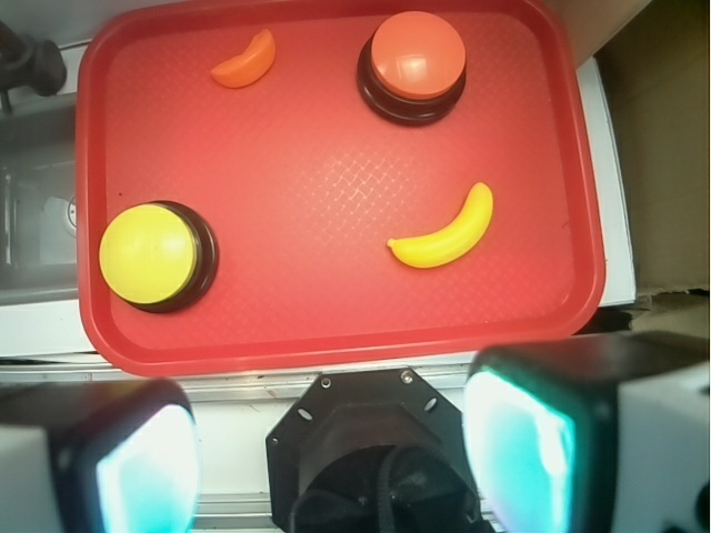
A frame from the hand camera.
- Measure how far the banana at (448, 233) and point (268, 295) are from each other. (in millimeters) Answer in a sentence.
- I get 150 mm.
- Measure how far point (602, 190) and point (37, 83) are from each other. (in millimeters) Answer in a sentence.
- I get 503 mm.
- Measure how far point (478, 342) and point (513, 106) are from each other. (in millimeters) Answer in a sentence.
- I get 202 mm.
